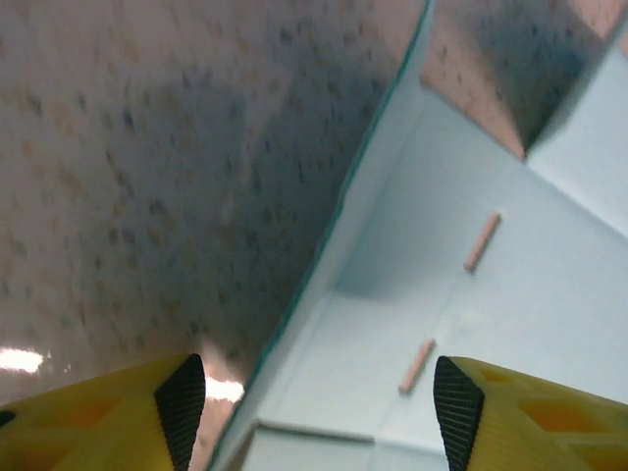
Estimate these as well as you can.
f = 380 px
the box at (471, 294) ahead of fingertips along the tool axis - 3.6 cm.
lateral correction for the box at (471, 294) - Right.
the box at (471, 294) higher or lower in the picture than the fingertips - Higher.
